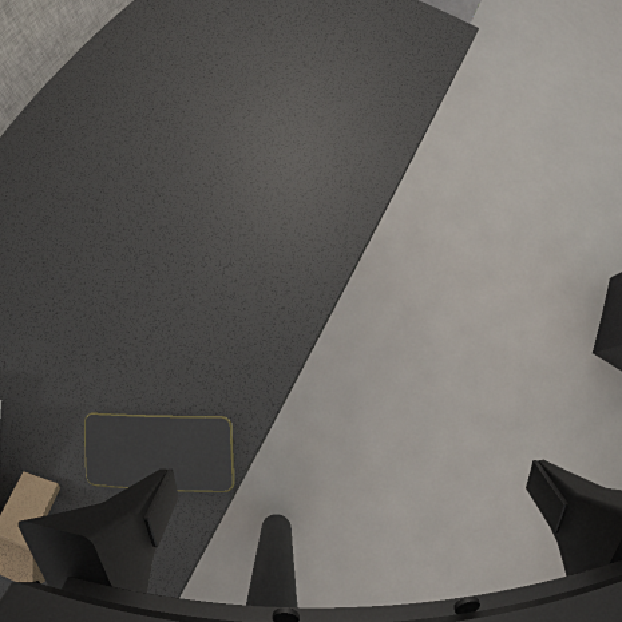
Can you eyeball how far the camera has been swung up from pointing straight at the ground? 14 degrees
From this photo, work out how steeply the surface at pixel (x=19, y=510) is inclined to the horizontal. 41 degrees
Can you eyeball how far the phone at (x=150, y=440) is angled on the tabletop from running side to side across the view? 2 degrees
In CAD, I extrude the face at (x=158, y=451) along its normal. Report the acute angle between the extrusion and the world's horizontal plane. 90 degrees
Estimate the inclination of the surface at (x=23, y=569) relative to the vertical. 90 degrees
